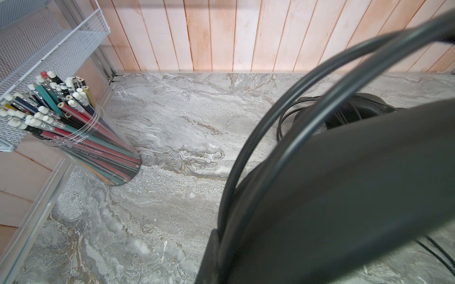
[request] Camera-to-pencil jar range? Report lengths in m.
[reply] 0.238 metres
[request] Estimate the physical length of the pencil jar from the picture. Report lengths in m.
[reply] 0.158 metres
